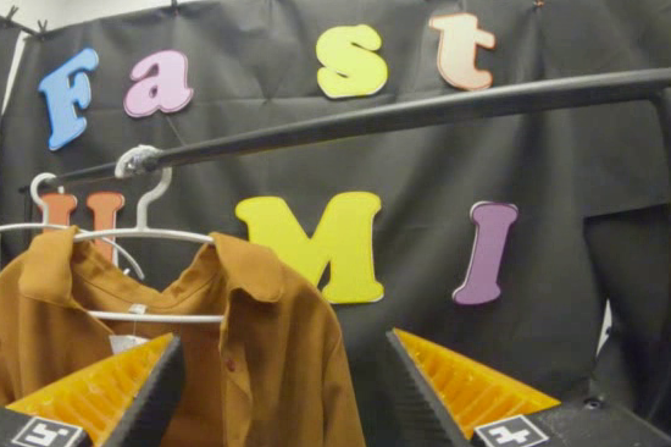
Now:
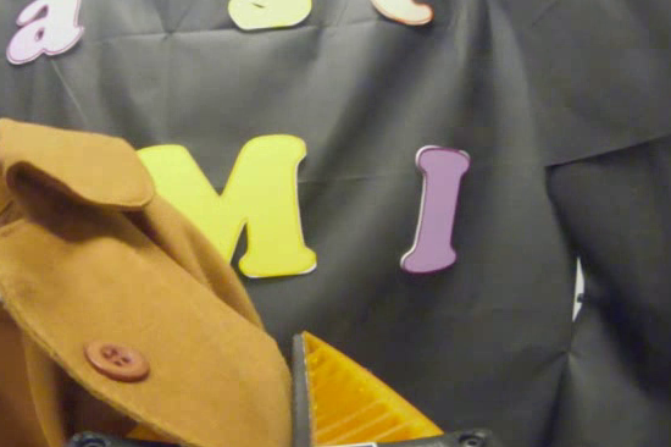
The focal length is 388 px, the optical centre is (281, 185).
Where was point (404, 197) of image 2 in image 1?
[459, 243]
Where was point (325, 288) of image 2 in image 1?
[389, 314]
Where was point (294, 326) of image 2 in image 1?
[368, 341]
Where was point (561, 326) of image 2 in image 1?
[587, 355]
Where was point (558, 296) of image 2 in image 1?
[587, 328]
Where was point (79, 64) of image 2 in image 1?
[191, 121]
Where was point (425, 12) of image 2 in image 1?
[485, 79]
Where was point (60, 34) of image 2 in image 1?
[173, 94]
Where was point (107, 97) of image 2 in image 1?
[217, 152]
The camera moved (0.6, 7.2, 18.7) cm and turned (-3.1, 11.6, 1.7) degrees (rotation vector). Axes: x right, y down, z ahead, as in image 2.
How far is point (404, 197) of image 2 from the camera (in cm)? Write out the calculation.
Same point in image 1: (459, 243)
Lens distortion: too large to triangulate
Depth by eye ~ 73.7 cm
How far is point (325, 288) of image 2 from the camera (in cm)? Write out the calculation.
Same point in image 1: (389, 314)
Lens distortion: too large to triangulate
Depth by eye ~ 69.9 cm
